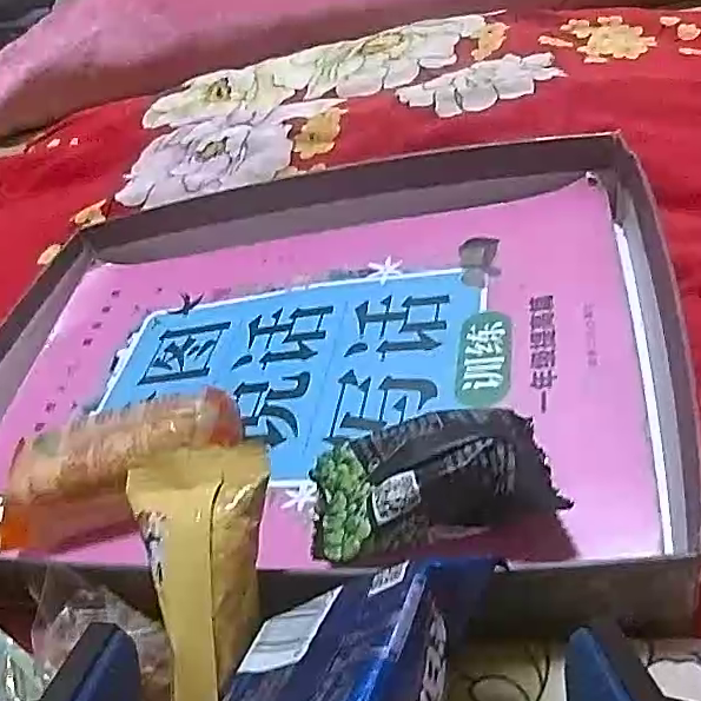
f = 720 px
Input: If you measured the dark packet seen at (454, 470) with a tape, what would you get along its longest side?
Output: 69 mm
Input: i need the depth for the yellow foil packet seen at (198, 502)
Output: 170 mm
